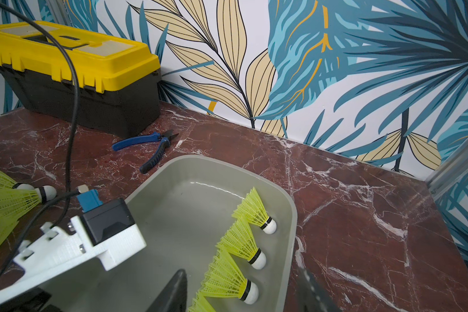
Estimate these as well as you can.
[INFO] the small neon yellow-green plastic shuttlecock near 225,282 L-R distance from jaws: 0.022 m to the left
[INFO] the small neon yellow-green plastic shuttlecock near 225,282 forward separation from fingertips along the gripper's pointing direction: 0.105 m
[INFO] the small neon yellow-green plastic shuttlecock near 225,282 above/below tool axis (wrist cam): 0.154 m down
